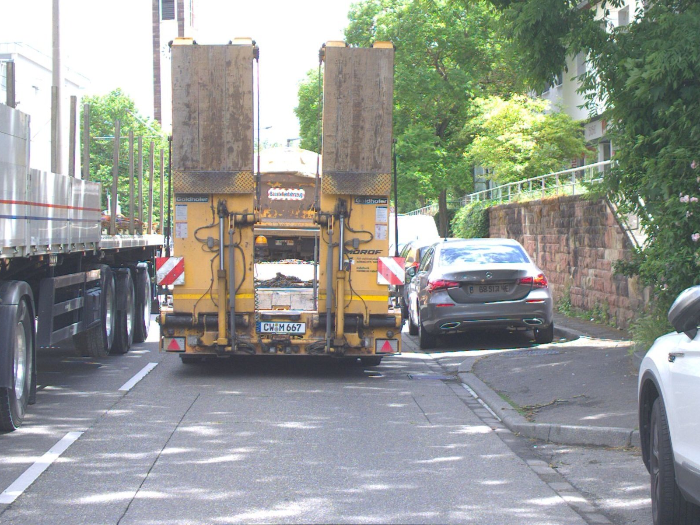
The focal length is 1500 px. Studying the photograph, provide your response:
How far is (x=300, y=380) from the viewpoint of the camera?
52.3 ft

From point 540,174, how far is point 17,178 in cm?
2482

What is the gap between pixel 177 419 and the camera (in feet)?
41.0

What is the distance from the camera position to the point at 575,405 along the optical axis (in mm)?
12723

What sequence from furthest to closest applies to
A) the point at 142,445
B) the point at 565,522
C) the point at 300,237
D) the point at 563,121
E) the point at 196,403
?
the point at 563,121 → the point at 300,237 → the point at 196,403 → the point at 142,445 → the point at 565,522

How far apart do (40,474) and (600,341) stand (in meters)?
10.8

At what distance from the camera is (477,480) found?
9.47 m

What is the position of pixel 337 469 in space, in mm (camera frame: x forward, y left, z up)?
(9951, 79, -1365)

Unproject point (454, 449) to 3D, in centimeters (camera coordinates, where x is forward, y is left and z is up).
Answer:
(1090, -76, -134)

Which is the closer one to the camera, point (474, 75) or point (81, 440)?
point (81, 440)

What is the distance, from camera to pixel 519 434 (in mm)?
11756

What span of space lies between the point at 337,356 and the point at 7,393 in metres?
4.69

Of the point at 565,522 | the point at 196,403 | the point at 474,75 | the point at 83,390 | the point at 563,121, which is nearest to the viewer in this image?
the point at 565,522

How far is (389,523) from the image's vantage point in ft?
26.4

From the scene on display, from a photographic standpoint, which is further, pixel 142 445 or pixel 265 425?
pixel 265 425

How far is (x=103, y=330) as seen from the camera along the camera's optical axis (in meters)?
15.5

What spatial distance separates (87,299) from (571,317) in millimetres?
10654

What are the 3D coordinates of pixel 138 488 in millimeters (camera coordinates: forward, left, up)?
(9103, 1288, -1361)

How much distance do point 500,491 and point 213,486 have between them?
175cm

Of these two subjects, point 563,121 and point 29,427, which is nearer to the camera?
point 29,427

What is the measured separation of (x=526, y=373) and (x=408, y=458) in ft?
18.1

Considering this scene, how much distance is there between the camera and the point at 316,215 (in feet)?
86.2

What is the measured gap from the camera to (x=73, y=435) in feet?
36.9
